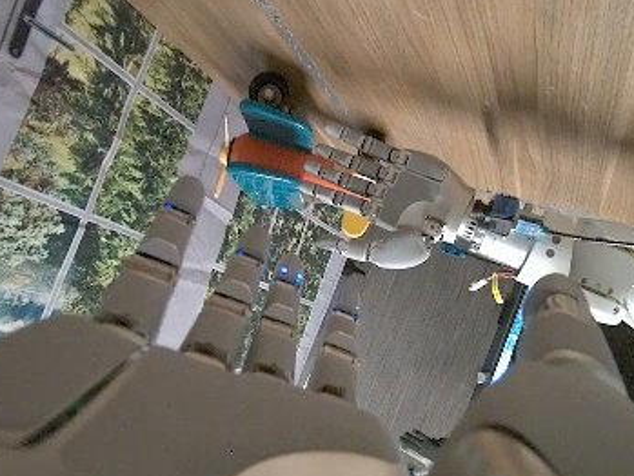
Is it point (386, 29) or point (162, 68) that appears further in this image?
point (162, 68)

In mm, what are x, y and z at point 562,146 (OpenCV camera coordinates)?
(276, -94, 456)

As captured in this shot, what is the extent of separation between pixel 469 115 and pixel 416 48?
0.365 feet

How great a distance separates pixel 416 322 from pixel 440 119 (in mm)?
1708

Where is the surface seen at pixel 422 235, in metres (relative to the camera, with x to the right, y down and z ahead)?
(0.120, -0.001, 0.457)

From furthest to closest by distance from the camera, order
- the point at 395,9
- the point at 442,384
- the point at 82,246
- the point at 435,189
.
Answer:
the point at 442,384 → the point at 82,246 → the point at 435,189 → the point at 395,9

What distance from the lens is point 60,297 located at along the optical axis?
610 millimetres

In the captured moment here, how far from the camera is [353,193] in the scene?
525 millimetres

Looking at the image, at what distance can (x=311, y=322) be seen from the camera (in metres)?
1.148

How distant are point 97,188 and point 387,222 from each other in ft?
1.439

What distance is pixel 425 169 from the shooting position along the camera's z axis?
1.564 feet

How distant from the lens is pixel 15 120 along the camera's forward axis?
52.6 cm

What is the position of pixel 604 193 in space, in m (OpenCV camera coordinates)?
(0.363, -0.050, 0.506)

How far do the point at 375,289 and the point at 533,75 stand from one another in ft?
6.214

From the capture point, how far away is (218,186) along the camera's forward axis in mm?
806

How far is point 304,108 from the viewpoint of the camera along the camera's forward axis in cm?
68.1

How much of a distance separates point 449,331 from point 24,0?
6.398 feet

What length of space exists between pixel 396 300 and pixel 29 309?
1807mm

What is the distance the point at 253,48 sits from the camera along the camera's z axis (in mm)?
566

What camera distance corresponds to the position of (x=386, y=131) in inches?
24.44

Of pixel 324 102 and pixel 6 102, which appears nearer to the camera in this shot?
pixel 6 102

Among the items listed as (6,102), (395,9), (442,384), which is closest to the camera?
(395,9)

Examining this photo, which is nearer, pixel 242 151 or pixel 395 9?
pixel 395 9
